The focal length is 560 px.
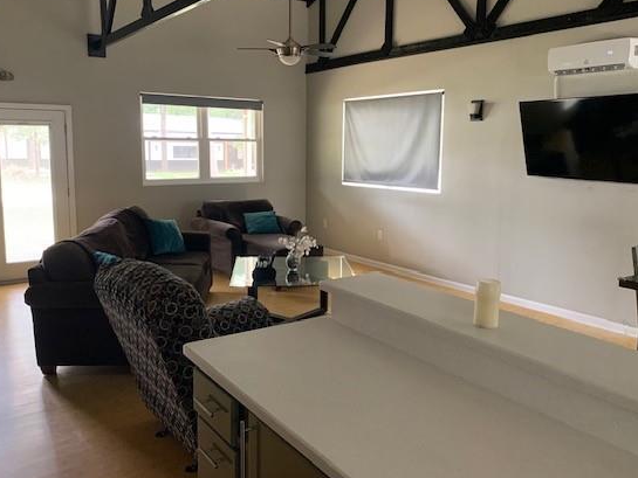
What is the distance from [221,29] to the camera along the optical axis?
23.6 feet

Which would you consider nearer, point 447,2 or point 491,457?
point 491,457

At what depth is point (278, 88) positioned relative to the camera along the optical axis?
7.79m

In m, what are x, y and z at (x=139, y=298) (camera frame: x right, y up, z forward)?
(-0.75, -0.25, 2.34)

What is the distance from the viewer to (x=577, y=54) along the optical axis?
4580 mm

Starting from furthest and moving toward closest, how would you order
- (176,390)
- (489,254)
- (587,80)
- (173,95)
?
1. (173,95)
2. (489,254)
3. (587,80)
4. (176,390)

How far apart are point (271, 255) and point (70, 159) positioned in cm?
261

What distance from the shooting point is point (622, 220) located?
15.4 feet

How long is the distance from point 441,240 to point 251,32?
3782 mm

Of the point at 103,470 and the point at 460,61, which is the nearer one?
the point at 103,470

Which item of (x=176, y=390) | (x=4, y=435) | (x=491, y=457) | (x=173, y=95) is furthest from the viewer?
(x=173, y=95)

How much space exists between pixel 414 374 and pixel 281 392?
16.0 inches

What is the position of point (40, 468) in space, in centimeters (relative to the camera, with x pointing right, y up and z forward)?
(-135, -111, 269)

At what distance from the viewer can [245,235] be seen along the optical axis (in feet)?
21.9

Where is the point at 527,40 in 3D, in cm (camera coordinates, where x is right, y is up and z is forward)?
(192, 184, 516)

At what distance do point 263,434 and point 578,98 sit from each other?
14.1 feet

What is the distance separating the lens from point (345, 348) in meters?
1.83

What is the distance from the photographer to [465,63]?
5781 mm

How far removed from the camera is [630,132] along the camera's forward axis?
4402mm

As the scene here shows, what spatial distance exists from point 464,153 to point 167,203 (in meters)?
3.73

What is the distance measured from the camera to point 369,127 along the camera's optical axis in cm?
715

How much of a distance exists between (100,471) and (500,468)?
2.17 meters

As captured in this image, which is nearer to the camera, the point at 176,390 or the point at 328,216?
the point at 176,390
